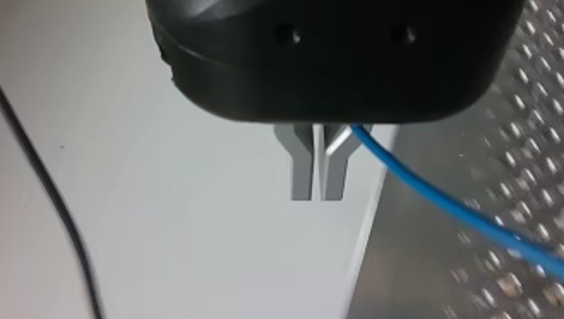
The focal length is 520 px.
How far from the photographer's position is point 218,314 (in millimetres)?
275

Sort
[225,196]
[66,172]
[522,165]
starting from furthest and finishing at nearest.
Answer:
[66,172]
[225,196]
[522,165]

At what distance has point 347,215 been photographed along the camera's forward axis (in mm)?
289

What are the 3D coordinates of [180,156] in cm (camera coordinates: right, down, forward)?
(-6.5, -0.2, 33.6)

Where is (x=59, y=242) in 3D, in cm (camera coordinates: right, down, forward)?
(-13.8, 5.2, 32.3)

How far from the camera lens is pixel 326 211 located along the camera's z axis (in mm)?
293

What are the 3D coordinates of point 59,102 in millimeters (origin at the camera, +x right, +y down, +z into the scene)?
(-167, -43, 390)

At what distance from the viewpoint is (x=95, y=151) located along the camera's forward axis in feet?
1.165

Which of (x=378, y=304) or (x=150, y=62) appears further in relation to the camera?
(x=150, y=62)

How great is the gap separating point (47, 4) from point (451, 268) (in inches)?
15.81

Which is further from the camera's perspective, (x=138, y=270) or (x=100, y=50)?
(x=100, y=50)

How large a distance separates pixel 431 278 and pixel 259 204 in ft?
0.339

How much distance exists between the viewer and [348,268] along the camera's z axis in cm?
27.2

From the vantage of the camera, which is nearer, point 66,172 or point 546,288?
point 546,288

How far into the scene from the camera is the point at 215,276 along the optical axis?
287mm

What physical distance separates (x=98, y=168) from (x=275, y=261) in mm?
143

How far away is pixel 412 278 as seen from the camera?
26.1 centimetres

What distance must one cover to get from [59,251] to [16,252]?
0.030m

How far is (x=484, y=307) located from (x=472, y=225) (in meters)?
0.041

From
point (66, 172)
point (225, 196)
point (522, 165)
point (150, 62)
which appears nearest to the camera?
point (522, 165)

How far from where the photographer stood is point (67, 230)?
326mm

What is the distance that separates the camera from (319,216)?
0.292 metres

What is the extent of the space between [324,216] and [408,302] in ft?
0.212
